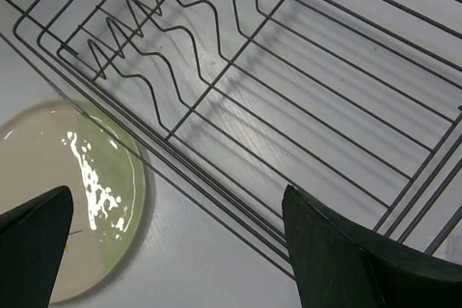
the green-tinted plate at pixel (54,160) side relative to gripper (left/right) ... left
the green-tinted plate at pixel (54,160) offset from the jaw tips along pointing direction (millimeters) ... 168
